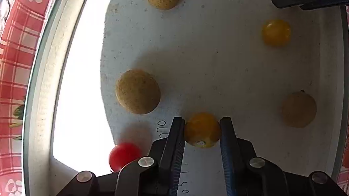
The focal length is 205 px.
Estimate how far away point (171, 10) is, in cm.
14.3
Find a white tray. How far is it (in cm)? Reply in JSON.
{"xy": [74, 29], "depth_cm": 13.4}
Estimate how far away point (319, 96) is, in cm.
14.7
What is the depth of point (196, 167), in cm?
12.6
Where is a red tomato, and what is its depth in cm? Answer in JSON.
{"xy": [123, 155], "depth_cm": 10.7}
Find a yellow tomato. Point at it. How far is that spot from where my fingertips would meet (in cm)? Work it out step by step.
Where the fingertips would meet: at (202, 124), depth ≈ 13.1 cm
Yellow tomato: at (202, 130), depth ≈ 11.4 cm
Ahead = object depth - fingertip depth = 11.4 - 13.1 = -1.7 cm
Right of the fingertips ≈ 0.0 cm
Down from the fingertips ≈ -0.1 cm
Distance = sqrt(ahead^2 + right^2 + down^2) = sqrt((-1.7)^2 + 0.0^2 + (-0.1)^2) = 1.7 cm
